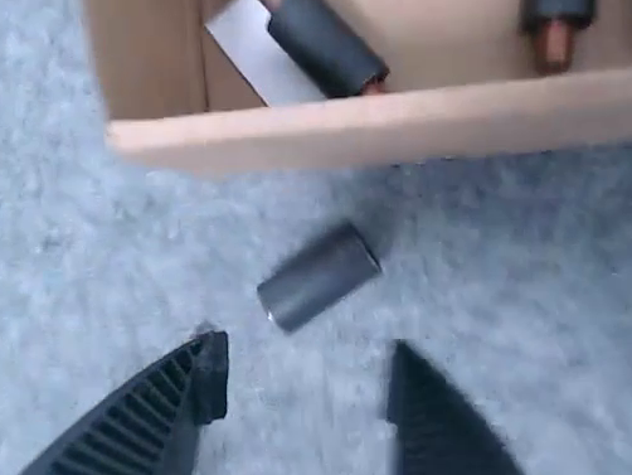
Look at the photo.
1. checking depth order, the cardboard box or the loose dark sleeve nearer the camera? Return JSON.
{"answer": "cardboard box"}
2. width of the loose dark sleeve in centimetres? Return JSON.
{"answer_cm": 1.8}
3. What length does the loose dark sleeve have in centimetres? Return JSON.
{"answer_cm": 3.5}
